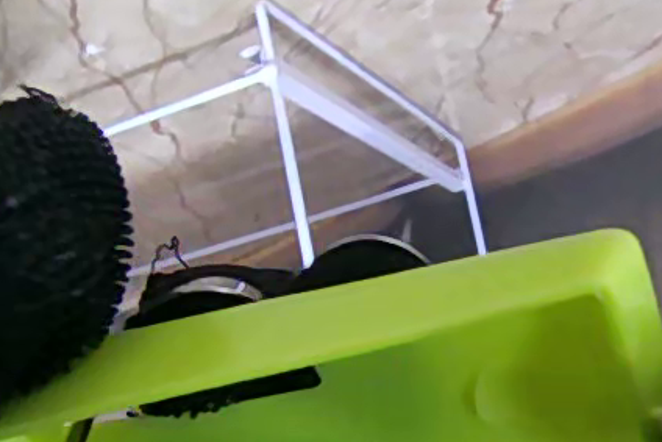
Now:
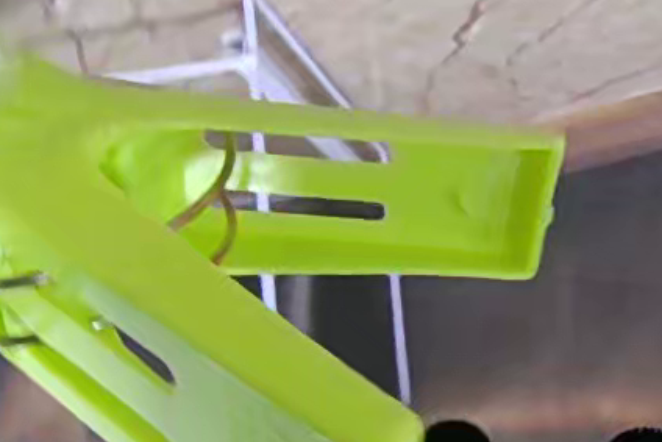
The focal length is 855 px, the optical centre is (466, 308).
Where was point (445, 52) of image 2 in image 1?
[485, 27]
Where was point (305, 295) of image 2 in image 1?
hidden
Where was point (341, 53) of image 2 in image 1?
[378, 49]
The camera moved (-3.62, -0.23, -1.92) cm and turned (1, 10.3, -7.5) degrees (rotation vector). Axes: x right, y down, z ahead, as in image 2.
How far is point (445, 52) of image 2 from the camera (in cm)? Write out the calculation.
Same point in image 1: (485, 27)
Lens distortion: small
Corrected for the turn = (485, 27) rotated by (-1, -10.3, 7.5) degrees = (367, 36)
Disparity in x = 367 - 445 = -78 px
Pixels from centre = 367 - 466 = -99 px
Depth = (focal length · move right - pixels from centre · move ahead) / disparity = (855 · (-3.62) - (-99) · (-1.92)) / (-78) = (-3095.1 - 190.08) / (-78) = -3285.18 / (-78) = 42.1 cm
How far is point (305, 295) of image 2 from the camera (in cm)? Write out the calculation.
Same point in image 1: hidden, so can't triangulate
Depth by eye ≈ 62.7 cm
